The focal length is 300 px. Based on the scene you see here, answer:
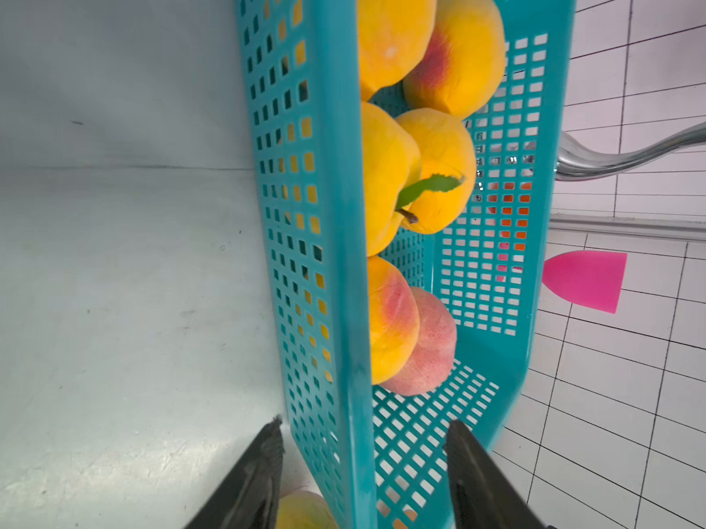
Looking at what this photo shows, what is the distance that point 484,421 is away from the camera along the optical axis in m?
0.26

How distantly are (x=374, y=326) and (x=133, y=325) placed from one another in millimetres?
115

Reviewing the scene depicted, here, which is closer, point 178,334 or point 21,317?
point 21,317

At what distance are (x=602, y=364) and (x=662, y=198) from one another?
0.33m

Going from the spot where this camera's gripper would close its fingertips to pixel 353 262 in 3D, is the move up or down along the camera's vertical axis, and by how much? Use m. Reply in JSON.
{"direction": "up", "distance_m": 0.051}

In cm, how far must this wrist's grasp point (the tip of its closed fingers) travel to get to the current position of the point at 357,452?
2.0

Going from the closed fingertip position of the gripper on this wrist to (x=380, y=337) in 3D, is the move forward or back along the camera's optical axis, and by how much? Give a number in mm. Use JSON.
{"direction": "forward", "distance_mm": 67}

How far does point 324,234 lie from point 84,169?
0.10 meters

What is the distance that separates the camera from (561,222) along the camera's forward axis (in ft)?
2.35

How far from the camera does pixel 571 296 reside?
436mm

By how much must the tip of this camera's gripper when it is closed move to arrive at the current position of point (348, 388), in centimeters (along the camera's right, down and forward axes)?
(-0.2, -1.1, 0.6)

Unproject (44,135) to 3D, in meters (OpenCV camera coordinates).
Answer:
(-0.111, -0.043, 0.107)

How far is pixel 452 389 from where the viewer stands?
27.9 cm

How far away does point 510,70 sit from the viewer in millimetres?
248

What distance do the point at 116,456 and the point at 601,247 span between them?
87.1 cm

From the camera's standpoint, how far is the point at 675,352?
561 mm

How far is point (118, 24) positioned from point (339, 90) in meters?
0.11

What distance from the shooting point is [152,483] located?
15.4cm

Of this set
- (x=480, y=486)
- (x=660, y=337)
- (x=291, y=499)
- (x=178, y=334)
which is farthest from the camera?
(x=660, y=337)

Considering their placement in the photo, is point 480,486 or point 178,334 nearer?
point 480,486

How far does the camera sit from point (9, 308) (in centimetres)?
10.8

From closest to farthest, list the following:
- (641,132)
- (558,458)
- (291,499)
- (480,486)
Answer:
(480,486) → (291,499) → (641,132) → (558,458)

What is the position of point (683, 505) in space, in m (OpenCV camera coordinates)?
(0.575, 0.395, 0.510)

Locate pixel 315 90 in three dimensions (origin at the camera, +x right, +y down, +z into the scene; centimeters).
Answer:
(-1.0, -4.2, 7.6)

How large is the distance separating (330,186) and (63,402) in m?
0.14

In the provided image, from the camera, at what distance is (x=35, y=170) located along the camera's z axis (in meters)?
0.11

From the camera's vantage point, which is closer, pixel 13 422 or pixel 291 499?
pixel 13 422
